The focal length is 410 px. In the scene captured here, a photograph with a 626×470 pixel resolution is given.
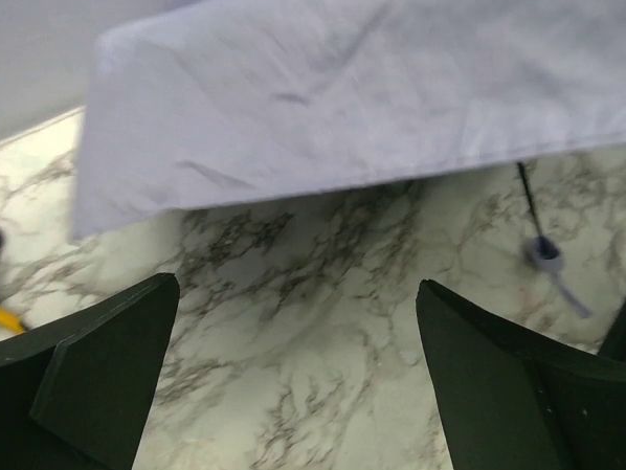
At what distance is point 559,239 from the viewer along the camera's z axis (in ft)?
1.870

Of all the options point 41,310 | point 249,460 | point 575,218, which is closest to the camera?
point 249,460

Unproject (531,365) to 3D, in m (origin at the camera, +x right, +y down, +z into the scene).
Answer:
(0.040, 0.024, 0.074)

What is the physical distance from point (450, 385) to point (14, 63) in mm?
605

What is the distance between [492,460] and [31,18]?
0.614 metres

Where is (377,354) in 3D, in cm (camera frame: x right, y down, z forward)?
(7.0, 13.0, 44.5)

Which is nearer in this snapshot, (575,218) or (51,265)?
(51,265)

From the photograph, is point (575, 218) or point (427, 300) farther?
point (575, 218)

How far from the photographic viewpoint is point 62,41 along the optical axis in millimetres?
516

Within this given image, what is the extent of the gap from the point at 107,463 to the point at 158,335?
4.0 centimetres

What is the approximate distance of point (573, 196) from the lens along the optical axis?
2.034 ft

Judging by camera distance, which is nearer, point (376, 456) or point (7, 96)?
point (376, 456)

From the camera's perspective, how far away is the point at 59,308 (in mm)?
425

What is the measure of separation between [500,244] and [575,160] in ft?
0.818

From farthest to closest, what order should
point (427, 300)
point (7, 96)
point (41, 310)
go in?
point (7, 96), point (41, 310), point (427, 300)

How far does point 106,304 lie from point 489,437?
101 mm

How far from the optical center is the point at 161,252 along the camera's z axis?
0.477 m

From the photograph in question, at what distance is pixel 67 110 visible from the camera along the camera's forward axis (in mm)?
577

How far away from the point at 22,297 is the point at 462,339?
0.473 metres

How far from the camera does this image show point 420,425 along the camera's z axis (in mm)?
410

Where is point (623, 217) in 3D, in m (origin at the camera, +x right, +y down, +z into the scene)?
(0.465, -0.027, 0.610)

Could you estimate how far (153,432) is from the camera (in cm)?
37.4

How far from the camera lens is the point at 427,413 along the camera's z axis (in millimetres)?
417
